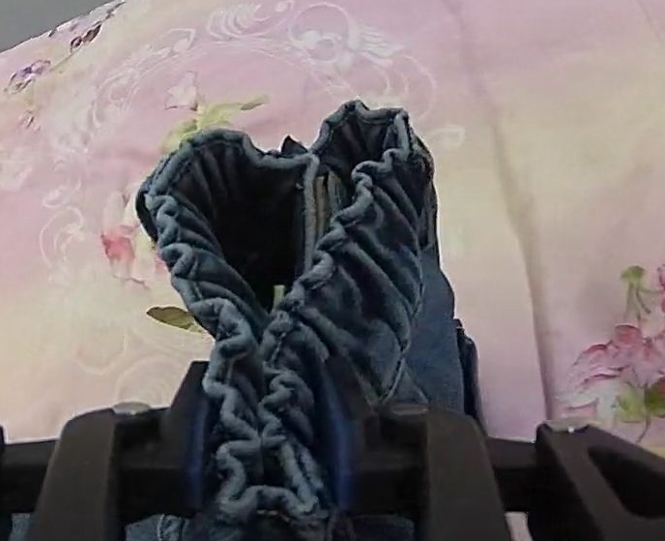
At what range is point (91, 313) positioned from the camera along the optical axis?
567mm

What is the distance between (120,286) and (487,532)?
1.749ft

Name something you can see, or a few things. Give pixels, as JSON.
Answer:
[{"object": "waistband", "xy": [290, 289]}]

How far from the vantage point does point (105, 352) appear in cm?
53.6

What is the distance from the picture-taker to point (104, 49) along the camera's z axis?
31.03 inches

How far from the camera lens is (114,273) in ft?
1.906

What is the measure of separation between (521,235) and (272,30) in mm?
361

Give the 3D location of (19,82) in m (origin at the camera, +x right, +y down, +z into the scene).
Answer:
(-0.403, -0.238, 0.848)

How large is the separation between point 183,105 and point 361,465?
24.32 inches

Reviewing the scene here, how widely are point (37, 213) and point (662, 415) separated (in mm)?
597

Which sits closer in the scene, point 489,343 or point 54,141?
point 489,343

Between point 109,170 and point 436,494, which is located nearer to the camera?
point 436,494

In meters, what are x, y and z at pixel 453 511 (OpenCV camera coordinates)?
(0.013, 0.025, 0.073)

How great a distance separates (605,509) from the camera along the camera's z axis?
7.0cm

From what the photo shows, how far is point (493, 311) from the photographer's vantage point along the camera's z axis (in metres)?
0.412

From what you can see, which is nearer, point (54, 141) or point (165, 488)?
point (165, 488)

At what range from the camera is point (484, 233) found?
1.454ft

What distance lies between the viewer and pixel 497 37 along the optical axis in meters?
0.510
